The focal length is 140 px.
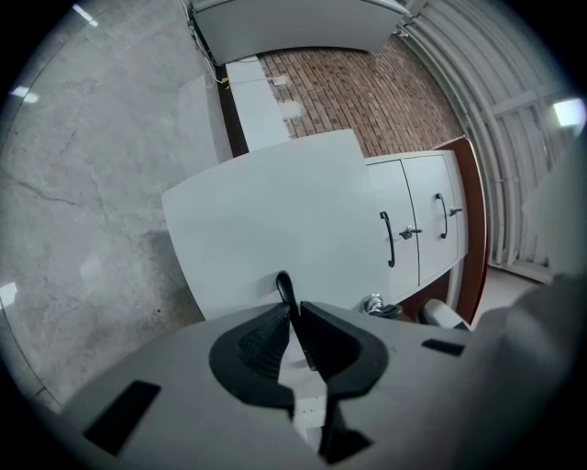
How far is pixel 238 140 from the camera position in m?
0.670

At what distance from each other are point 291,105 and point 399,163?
34.23 inches

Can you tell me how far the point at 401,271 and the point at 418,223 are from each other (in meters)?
0.111

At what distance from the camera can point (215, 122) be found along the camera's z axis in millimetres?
495

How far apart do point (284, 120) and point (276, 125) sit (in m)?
0.069

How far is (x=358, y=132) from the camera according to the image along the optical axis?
2.427 feet

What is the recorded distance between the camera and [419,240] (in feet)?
0.800

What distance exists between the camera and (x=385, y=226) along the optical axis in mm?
239

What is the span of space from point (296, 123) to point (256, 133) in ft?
0.853

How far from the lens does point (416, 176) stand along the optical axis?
0.229 m

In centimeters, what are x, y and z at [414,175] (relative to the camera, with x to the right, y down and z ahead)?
(26.2, -12.5, 22.9)

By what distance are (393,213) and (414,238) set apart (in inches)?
3.25

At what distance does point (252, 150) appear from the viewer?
0.686 meters

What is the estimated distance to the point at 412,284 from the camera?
0.255 metres

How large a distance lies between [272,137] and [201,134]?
0.460 m

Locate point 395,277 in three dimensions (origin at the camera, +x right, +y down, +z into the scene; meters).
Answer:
(0.223, 0.095, 0.251)

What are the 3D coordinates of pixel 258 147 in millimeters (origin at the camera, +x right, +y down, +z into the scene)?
(-192, -484, 692)

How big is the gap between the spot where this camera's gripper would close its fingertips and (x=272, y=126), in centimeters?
92.1

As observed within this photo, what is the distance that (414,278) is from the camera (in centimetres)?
25.4
